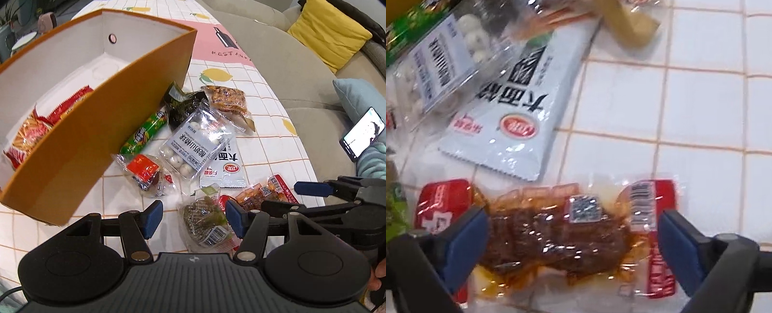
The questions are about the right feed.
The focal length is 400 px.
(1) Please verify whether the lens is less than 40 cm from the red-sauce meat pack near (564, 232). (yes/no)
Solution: yes
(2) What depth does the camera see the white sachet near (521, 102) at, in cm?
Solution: 22.4 cm
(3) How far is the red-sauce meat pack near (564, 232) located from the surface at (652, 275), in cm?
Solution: 4.6 cm
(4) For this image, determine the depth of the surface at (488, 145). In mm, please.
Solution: 221 mm
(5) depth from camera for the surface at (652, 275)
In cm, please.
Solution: 18.1 cm
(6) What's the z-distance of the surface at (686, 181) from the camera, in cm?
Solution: 20.6 cm
